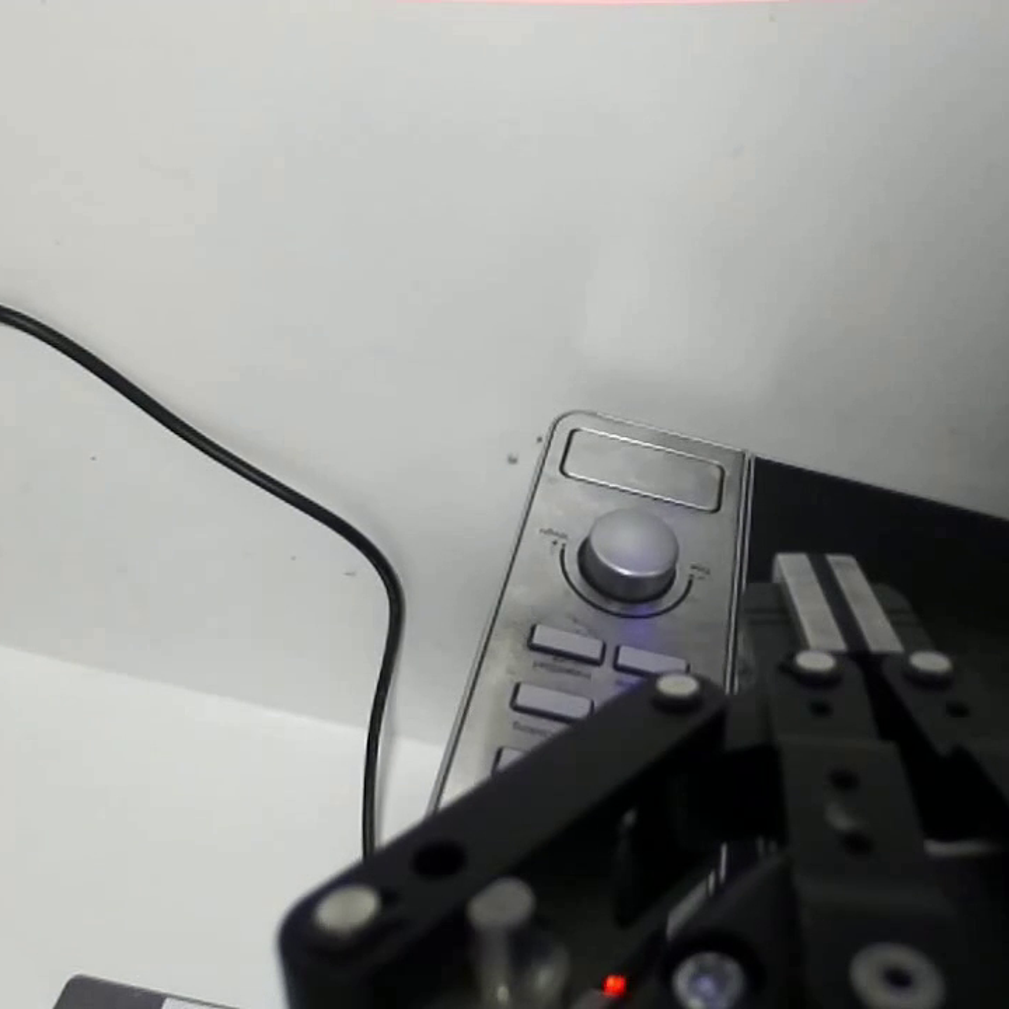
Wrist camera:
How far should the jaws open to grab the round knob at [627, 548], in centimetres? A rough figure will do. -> About 3 centimetres.
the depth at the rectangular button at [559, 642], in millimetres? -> About 294 millimetres.
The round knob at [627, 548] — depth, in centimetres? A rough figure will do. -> About 31 centimetres.
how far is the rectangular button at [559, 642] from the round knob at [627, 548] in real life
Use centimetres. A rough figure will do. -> About 4 centimetres.
